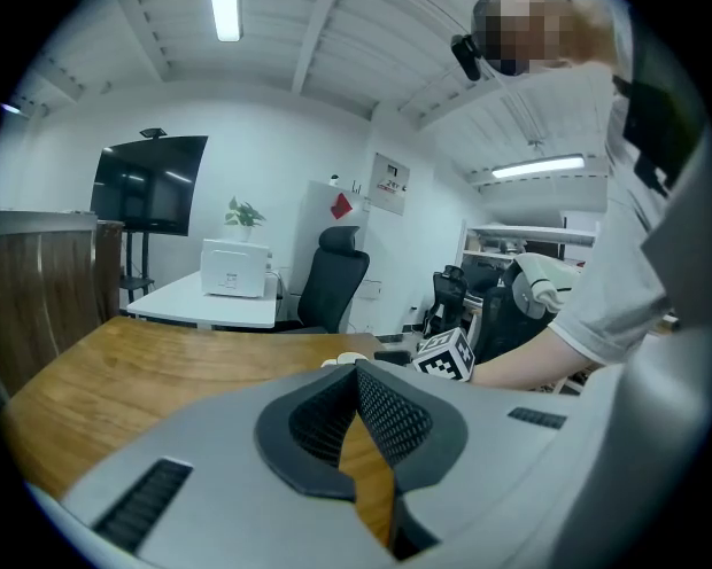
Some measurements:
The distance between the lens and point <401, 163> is 1.72 m.
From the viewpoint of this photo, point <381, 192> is 1.70 m away.
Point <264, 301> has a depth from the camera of 0.78 m.
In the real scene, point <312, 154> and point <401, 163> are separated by 1.00 m, point to point.
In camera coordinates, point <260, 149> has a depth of 1.30 m.
